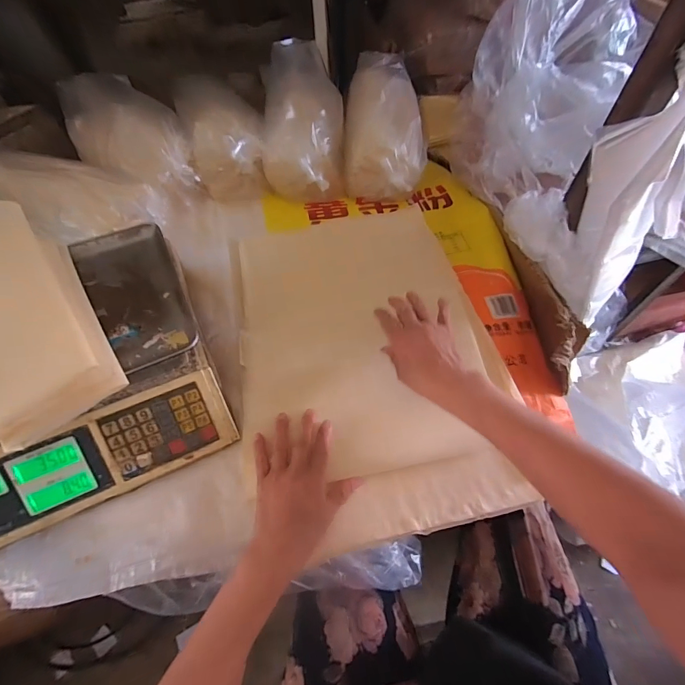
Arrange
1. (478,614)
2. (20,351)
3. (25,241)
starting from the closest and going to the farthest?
(20,351)
(25,241)
(478,614)

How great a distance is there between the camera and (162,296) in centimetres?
45.4

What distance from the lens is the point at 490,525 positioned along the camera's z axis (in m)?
0.493

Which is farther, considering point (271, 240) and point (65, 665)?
point (65, 665)

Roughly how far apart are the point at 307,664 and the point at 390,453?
9.90 inches

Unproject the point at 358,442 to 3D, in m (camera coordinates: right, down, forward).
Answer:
(0.019, 0.119, 0.441)

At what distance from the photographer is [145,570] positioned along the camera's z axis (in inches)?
15.29

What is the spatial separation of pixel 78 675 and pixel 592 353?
1.351m

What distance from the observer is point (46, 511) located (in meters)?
0.397

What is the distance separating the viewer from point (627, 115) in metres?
0.391

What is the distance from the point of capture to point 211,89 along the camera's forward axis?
2.225 feet

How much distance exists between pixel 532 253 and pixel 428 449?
1.091 ft

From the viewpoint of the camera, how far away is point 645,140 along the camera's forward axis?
1.202ft

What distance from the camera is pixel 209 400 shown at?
1.418 ft

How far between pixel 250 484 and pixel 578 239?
0.556 meters

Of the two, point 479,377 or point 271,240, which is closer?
point 479,377

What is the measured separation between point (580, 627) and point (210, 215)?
80.0 centimetres

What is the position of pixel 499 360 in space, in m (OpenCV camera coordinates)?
(0.207, 0.023, 0.475)

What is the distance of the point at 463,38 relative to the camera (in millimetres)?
755

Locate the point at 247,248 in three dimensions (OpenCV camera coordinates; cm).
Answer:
(-16.7, -16.8, 62.8)

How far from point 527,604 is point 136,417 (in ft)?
1.659

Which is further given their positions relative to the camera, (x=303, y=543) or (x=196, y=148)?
(x=196, y=148)

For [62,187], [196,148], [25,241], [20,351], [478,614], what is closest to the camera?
[20,351]
